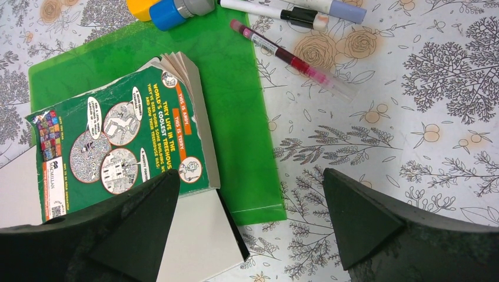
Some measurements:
**Estimate the camera's range to the book at <127, 131>. Tell me briefly.**
Maybe 250 millimetres.

**I'm aiming for the green sheet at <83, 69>: left or right from here? Answer in a sentence.**
The answer is left.

**Which way should I jog the tool to line it up with the yellow block, left or right? Tell me briefly.**
Left!

**By how much should the gripper move forward to bring its tips level with the green sheet? Answer in a sentence.**
It's 198 millimetres.

**Would the gripper have to move left or right to meet the book at <127, 131>? Answer in a sentence.**
For the book at <127, 131>, it's left.

